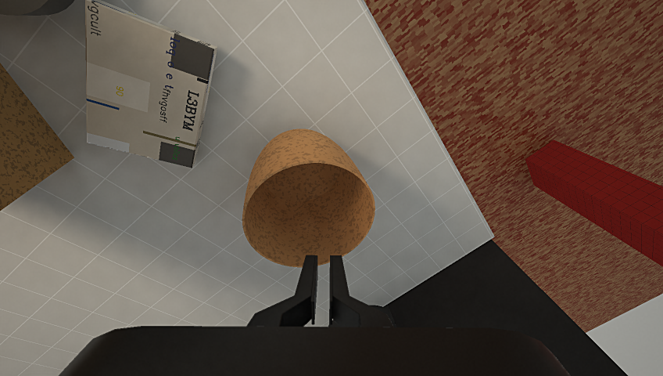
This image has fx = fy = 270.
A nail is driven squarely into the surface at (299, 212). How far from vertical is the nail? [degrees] 79°
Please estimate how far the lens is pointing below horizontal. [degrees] 56°
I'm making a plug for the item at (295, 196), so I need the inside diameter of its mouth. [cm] 8 centimeters
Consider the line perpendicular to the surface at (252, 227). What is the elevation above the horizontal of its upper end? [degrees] 1°
